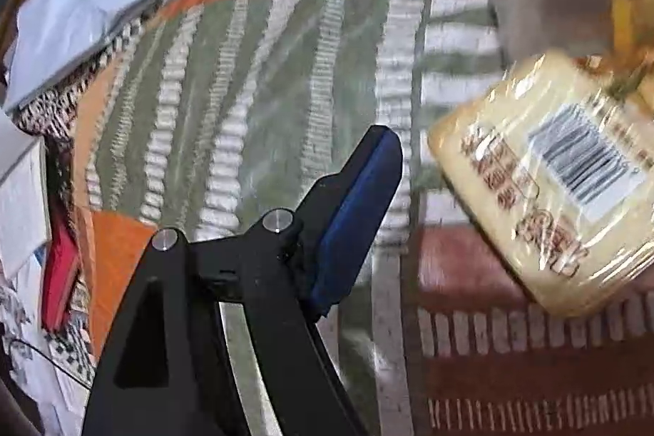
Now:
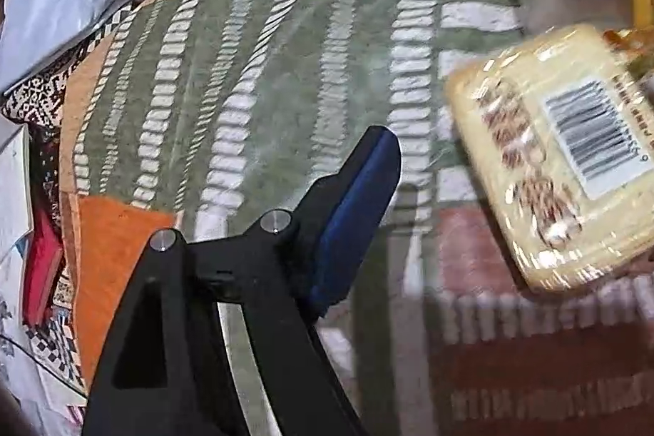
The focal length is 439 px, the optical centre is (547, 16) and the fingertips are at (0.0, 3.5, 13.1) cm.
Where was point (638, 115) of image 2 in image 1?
[622, 129]
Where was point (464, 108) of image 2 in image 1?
[449, 156]
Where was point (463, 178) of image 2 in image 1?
[448, 202]
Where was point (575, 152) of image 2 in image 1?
[566, 180]
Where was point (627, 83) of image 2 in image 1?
[605, 100]
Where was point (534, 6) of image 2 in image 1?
[514, 28]
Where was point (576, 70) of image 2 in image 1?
[552, 97]
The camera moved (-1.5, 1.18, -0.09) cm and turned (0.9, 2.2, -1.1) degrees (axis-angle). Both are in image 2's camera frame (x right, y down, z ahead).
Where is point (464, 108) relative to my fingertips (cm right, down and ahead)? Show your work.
Same point in image 1: (449, 156)
Lens distortion: too large to triangulate
Depth by eye ≈ 12.3 cm
Right of the camera = (x - centre x) · depth / focal length = (464 - 547) · 12.3 / 439 = -2.3 cm
Down from the camera = (y - centre y) · depth / focal length = (108 - 16) · 12.3 / 439 = 2.6 cm
From the fingertips = (right, down, depth) - fingertips = (-2.3, 2.6, 12.3) - (0.0, 3.5, 13.1) = (-2.3, -0.9, -0.8) cm
Between the fingers? maybe
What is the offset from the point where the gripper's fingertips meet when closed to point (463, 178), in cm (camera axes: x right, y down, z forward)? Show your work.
Same point in image 1: (448, 202)
Lens distortion: too large to triangulate
Depth by eye ≈ 14.3 cm
Right of the camera ≈ -2.9 cm
Down from the camera ≈ 5.6 cm
From the fingertips = (right, down, depth) - fingertips = (-2.9, 5.6, 14.3) - (0.0, 3.5, 13.1) = (-2.9, 2.1, 1.2) cm
Between the fingers? no
